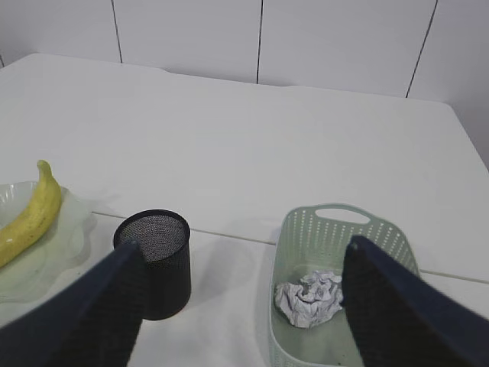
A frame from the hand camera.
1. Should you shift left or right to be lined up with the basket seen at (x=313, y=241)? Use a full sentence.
Compared with the jaws, the basket seen at (x=313, y=241) is off to the right.
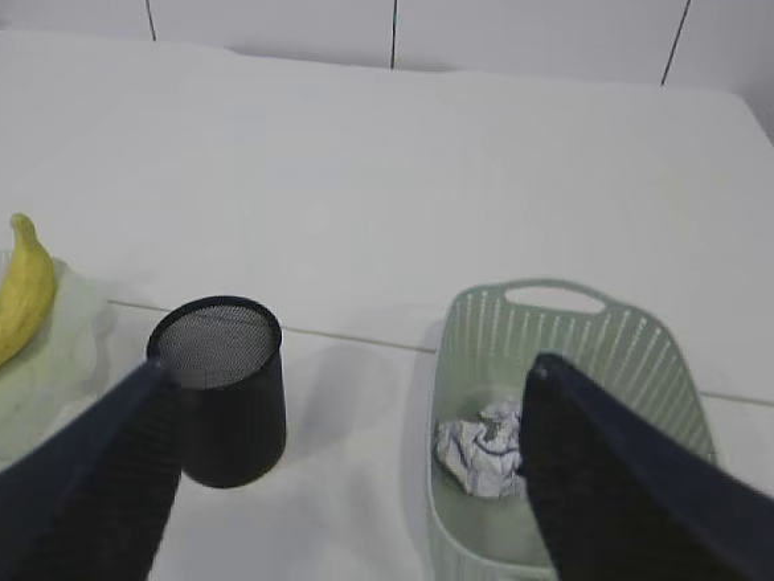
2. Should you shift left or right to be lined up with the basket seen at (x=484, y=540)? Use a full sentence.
Compared with the jaws, the basket seen at (x=484, y=540) is off to the right.
